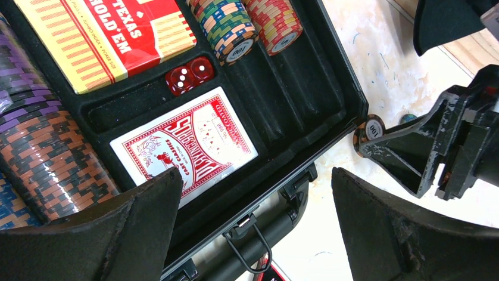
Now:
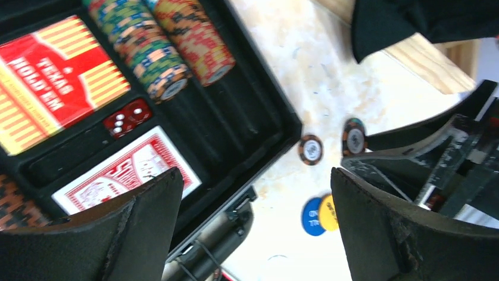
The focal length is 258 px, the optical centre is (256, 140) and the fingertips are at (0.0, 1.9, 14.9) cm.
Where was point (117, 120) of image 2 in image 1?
[180, 74]
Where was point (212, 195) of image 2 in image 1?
[272, 167]
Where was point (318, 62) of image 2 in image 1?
[376, 51]
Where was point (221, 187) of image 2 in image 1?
[282, 158]
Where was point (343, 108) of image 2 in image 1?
[399, 102]
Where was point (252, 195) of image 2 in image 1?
[314, 174]
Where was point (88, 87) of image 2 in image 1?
[157, 35]
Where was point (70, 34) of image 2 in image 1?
out of view
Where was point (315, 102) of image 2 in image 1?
[371, 91]
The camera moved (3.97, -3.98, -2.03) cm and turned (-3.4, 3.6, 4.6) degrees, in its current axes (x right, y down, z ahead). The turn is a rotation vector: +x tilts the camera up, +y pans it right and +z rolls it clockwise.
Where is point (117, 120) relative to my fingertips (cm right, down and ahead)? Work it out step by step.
Same point in image 1: (180, 74)
Lens distortion: small
With the camera's turn undone = (180, 74) rotated by (3.4, -3.6, -4.6) degrees = (155, 63)
Disparity in y = 63 - 120 = -57 px
Pixels from centre = 63 - 140 = -77 px
Depth = (focal length · move down - pixels from centre · move ahead) / disparity = (258 · (-3.98) - (-77) · (-2.03)) / (-57) = (-1026.84 - 156.31) / (-57) = -1183.15 / (-57) = 20.8 cm
Right of the camera ≈ -11.3 cm
Down from the camera ≈ -1.7 cm
Offset = (right, down, depth) - fingertips = (-11.3, -1.7, 20.8) - (0.0, 1.9, 14.9) = (-11.3, -3.6, 5.9) cm
Would closing now pinch that exact spot? no
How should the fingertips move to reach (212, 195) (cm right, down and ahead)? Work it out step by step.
Same point in image 1: (272, 167)
Lens distortion: small
With the camera's turn undone = (272, 167) rotated by (3.4, -3.6, -4.6) degrees = (257, 151)
Disparity in x = 257 - 212 = 45 px
Pixels from centre = 257 - 256 = 1 px
Depth = (focal length · move right - pixels from centre · move ahead) / disparity = (258 · 3.97 - 1 · (-2.03)) / 45 = (1024.26 - (-2.03)) / 45 = 1026.29 / 45 = 22.8 cm
Right of the camera = (x - centre x) · depth / focal length = (212 - 256) · 22.8 / 258 = -3.9 cm
Down from the camera = (y - centre y) · depth / focal length = (195 - 140) · 22.8 / 258 = 4.9 cm
Offset = (right, down, depth) - fingertips = (-3.9, 4.9, 22.8) - (0.0, 1.9, 14.9) = (-3.9, 3.0, 7.9) cm
Would closing now pinch that exact spot? no
